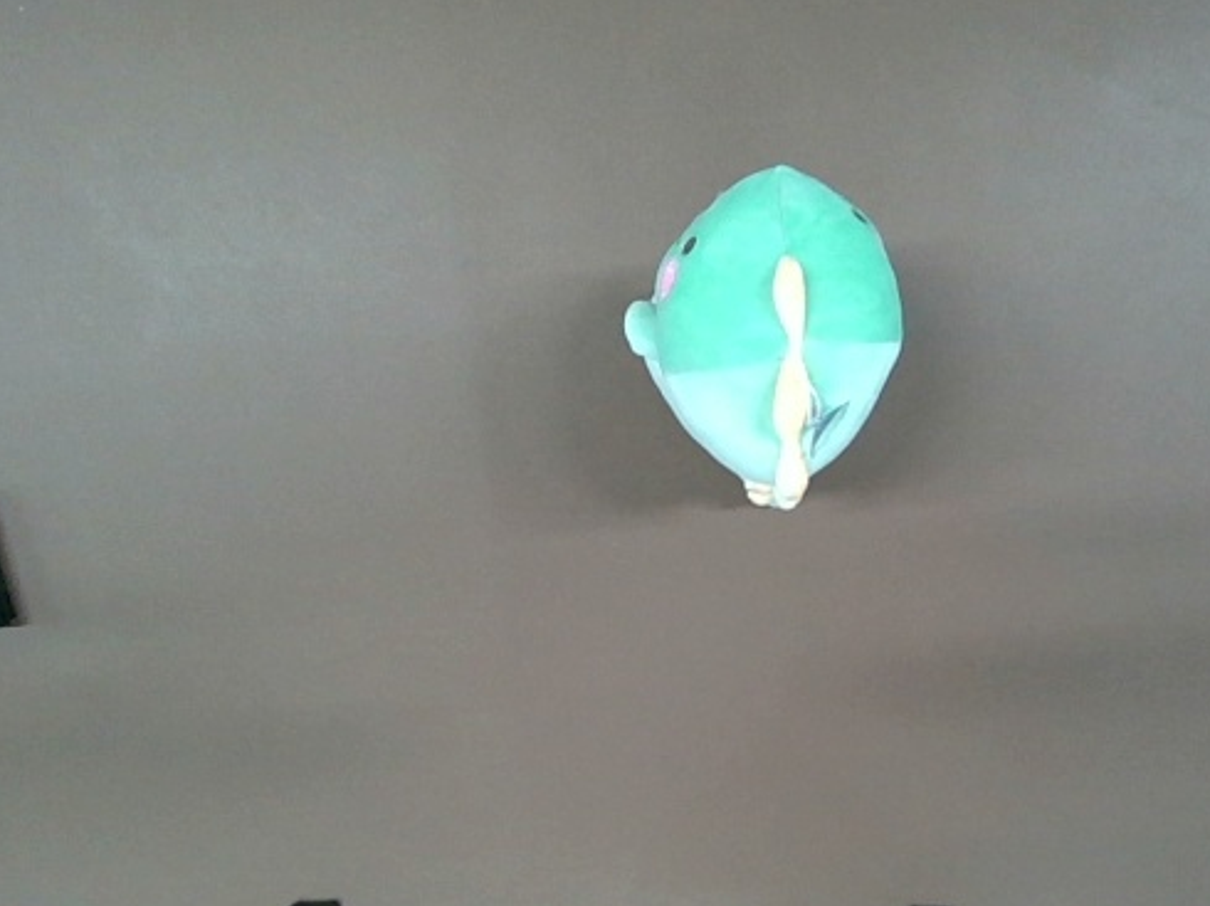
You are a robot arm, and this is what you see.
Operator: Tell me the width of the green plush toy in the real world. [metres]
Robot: 0.104 meters
